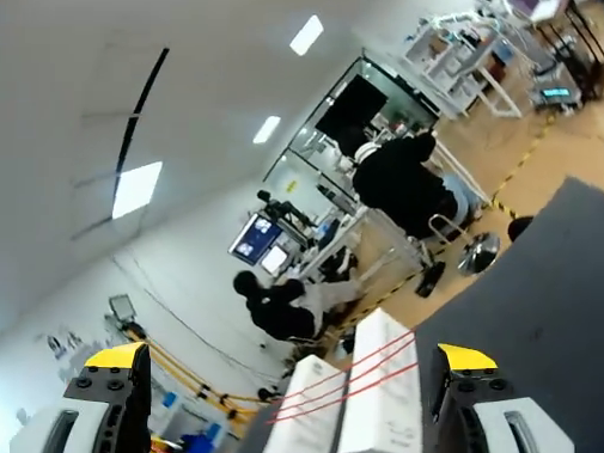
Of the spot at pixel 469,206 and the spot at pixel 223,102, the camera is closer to the spot at pixel 469,206.
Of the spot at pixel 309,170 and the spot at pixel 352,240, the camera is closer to the spot at pixel 352,240.
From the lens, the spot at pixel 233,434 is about 1.7 meters away.
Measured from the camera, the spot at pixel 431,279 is 1.7 meters away.
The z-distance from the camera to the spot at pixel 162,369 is 1.5 meters.
